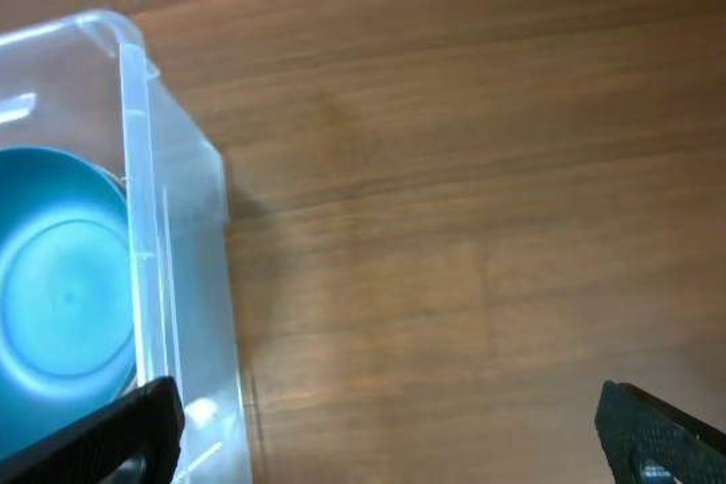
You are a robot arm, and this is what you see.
TCP to the container at x=74, y=98 along tool axis	0.23 m
distance, fingertips to the blue bowl at x=53, y=291	0.35 m
the container at x=74, y=98 left/right of gripper	left
